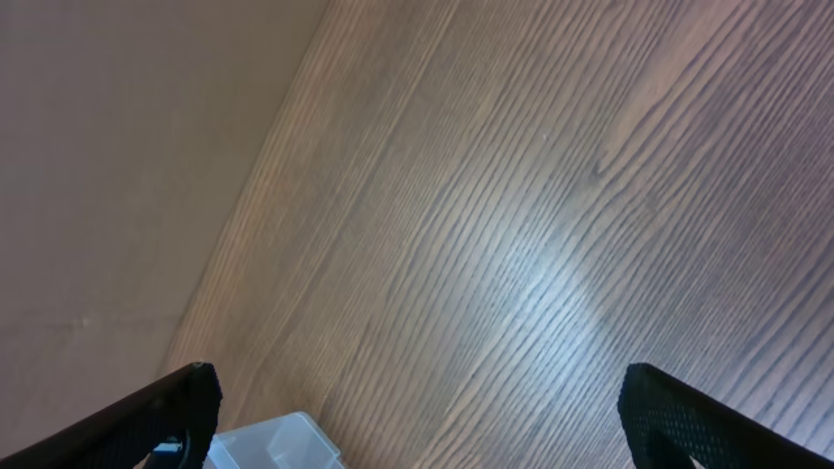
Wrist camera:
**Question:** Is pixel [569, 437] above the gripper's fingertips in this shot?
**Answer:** No.

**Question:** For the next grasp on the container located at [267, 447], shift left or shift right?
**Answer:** Left.

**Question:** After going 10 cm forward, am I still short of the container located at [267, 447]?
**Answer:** Yes.

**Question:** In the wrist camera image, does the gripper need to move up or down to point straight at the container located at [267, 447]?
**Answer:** Down.

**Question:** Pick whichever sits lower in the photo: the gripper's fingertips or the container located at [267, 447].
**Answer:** The container located at [267, 447].

